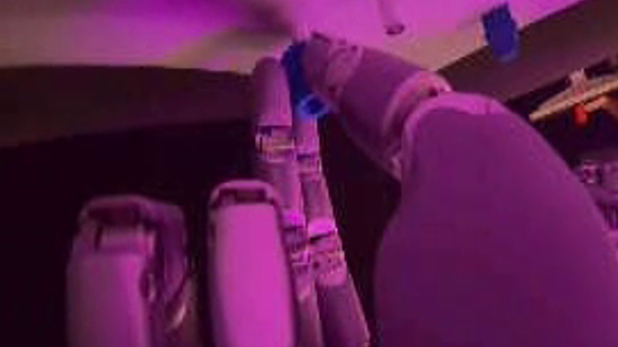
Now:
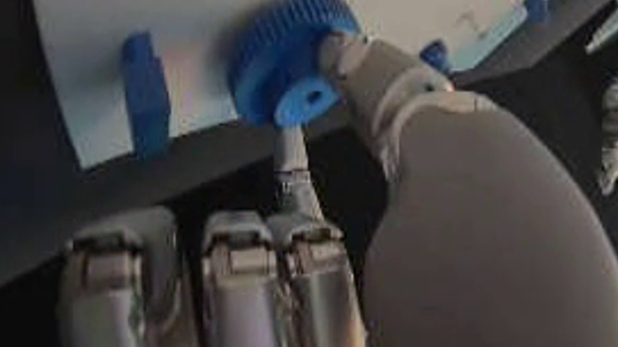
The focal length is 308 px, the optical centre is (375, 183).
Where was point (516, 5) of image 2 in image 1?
[471, 16]
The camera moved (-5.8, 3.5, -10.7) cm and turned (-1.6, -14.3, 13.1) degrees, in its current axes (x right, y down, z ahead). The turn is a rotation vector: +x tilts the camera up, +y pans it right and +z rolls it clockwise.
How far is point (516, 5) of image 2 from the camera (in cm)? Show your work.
Same point in image 1: (471, 16)
Lens distortion: too large to triangulate
Depth ≈ 25.9 cm
